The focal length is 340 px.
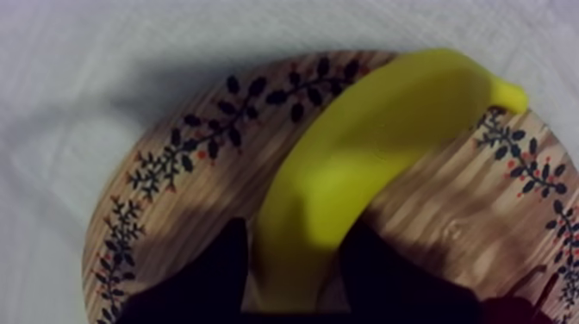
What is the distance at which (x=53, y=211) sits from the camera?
18.2 centimetres

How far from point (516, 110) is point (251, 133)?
0.12 m

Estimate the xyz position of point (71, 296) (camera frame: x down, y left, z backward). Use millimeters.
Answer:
(95, 157, -189)

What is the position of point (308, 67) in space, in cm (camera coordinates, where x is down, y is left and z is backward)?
(-4.0, -0.8, -13.4)

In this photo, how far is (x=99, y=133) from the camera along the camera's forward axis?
173 mm

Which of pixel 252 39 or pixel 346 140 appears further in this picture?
pixel 252 39

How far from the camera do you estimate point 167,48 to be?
164mm

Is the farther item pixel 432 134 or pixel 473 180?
pixel 473 180

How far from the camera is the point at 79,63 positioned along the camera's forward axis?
6.69 inches

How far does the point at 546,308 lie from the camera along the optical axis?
14.5cm

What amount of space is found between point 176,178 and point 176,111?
0.102ft

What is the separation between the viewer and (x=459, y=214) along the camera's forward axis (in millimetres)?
147

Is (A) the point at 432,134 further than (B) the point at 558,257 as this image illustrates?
No

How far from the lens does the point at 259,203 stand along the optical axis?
14.9cm

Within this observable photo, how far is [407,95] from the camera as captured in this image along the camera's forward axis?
0.10 metres

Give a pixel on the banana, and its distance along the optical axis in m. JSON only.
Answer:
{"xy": [380, 129], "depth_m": 0.107}

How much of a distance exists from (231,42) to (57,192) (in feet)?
0.49
